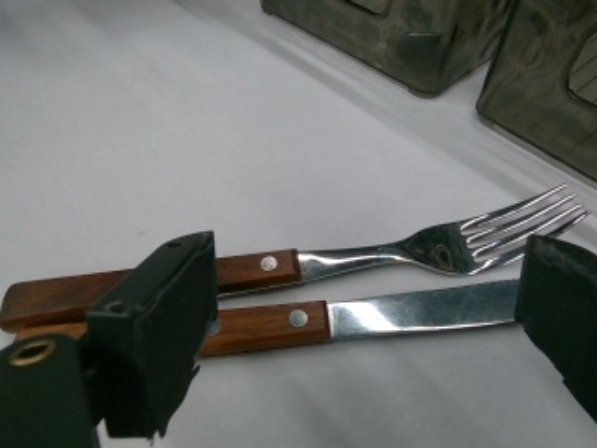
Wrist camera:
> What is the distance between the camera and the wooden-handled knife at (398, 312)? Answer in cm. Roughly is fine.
13 centimeters
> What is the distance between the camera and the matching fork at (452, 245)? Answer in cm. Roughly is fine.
15 centimeters
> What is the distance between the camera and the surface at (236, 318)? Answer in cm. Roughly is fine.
13 centimeters
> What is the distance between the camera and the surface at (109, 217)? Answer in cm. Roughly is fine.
17 centimeters
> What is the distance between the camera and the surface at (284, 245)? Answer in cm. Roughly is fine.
16 centimeters
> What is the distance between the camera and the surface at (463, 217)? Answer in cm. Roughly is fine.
16 centimeters
